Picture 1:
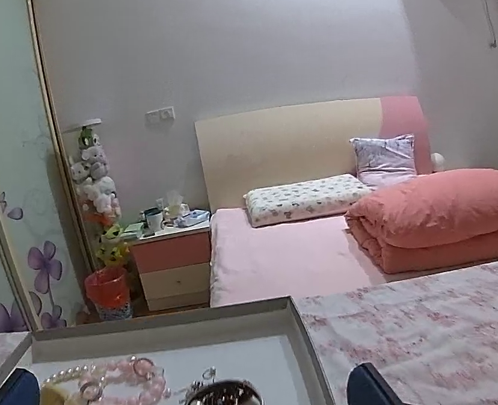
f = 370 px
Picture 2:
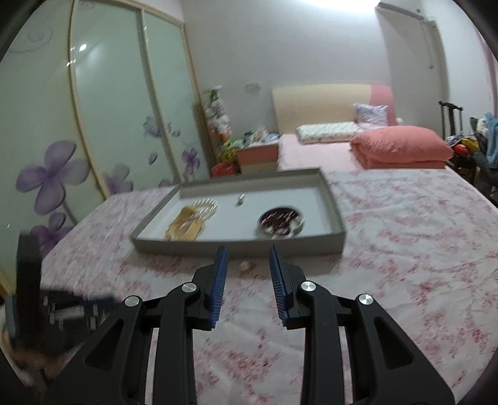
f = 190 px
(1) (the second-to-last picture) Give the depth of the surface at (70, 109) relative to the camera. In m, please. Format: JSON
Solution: {"estimate_m": 2.15}
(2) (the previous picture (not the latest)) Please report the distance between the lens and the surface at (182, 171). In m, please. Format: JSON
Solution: {"estimate_m": 2.27}
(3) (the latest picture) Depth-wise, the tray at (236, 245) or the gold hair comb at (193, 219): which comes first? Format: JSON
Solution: {"estimate": "tray"}
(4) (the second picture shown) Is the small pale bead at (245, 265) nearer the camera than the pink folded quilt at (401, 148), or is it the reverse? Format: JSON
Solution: {"estimate": "small pale bead"}
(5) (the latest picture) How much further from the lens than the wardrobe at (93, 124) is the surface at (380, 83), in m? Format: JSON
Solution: {"estimate_m": 0.74}
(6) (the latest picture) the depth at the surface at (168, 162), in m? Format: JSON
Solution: {"estimate_m": 1.57}
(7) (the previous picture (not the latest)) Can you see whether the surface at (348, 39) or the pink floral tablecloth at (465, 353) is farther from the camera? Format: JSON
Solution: {"estimate": "surface at (348, 39)"}
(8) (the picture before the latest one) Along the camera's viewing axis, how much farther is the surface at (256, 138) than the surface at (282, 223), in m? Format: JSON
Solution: {"estimate_m": 0.39}
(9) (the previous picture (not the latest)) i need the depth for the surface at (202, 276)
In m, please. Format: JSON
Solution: {"estimate_m": 2.01}
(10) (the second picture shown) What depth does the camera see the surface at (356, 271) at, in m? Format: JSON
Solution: {"estimate_m": 0.18}
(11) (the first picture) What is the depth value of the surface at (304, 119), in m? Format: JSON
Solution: {"estimate_m": 2.20}
